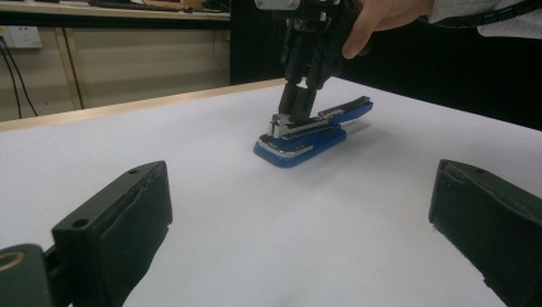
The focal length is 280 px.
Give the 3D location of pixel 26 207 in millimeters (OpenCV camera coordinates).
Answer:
(-193, 43, 216)

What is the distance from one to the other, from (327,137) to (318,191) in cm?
10.5

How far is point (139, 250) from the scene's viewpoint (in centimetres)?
7.4

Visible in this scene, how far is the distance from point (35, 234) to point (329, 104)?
45.0 cm

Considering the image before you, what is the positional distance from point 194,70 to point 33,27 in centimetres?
74.9

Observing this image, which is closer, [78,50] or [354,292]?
[354,292]

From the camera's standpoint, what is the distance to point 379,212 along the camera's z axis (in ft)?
0.819

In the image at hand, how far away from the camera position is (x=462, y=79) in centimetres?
78.9

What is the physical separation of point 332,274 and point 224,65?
1771 mm

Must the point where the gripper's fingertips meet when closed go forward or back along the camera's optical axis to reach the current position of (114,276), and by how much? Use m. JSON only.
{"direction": "back", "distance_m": 0.050}

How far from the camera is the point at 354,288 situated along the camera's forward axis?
17.9cm

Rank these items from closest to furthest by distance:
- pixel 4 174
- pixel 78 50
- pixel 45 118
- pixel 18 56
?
pixel 4 174
pixel 45 118
pixel 18 56
pixel 78 50

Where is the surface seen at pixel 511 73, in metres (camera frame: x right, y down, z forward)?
(0.626, -0.209, 0.716)

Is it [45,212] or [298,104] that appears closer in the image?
[45,212]

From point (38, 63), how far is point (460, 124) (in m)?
1.545

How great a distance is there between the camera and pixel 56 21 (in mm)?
1083

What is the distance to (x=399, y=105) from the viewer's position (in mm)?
550

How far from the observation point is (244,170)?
0.292 m

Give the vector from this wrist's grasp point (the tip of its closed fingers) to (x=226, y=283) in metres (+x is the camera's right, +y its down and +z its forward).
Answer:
(-0.038, 0.074, 0.061)

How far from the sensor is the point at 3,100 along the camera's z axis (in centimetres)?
115.6

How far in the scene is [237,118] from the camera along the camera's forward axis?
0.416 metres

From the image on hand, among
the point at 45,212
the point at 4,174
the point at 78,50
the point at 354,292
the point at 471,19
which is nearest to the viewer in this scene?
the point at 354,292

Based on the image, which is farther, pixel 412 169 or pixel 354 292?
pixel 412 169

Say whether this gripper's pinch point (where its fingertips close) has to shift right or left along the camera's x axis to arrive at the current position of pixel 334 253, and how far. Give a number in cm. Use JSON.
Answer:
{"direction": "right", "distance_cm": 3.7}

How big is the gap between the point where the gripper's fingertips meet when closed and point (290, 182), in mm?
168

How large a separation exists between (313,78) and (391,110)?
0.948ft

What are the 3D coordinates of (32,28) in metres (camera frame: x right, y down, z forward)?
(-0.975, -0.511, 1.127)
